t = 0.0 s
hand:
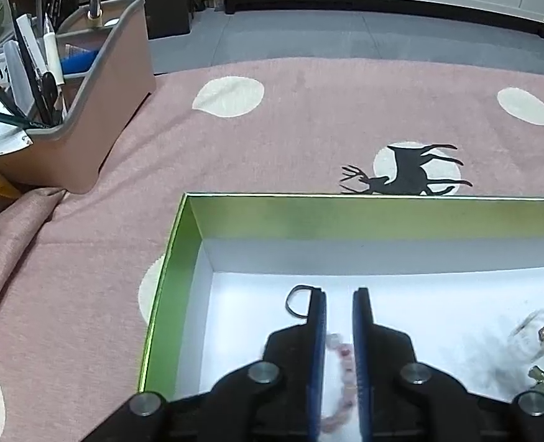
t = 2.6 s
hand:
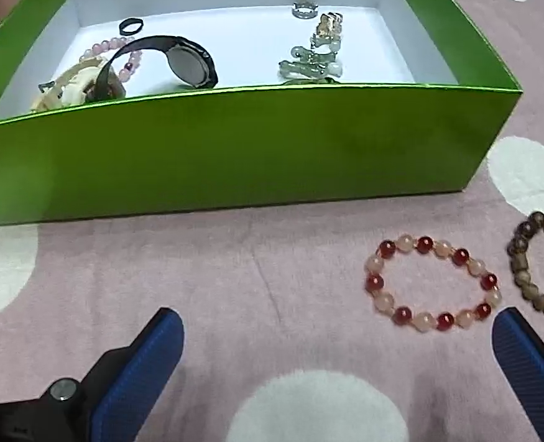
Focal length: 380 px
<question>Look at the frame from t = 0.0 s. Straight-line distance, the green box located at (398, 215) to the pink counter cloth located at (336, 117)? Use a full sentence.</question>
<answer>The real-world distance between the green box located at (398, 215) and the pink counter cloth located at (336, 117) is approximately 0.175 metres.</answer>
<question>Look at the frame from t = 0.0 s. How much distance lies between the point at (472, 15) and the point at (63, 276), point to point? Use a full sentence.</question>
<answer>The real-world distance between the point at (472, 15) and the point at (63, 276) is approximately 1.959 metres.</answer>
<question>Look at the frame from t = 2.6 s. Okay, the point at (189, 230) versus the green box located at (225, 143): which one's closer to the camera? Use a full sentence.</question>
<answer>Between the green box located at (225, 143) and the point at (189, 230), the nearer to the camera turns out to be the green box located at (225, 143).</answer>
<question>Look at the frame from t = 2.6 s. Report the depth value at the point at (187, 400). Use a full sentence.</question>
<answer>Measured from the camera, the point at (187, 400) is 0.140 metres away.</answer>
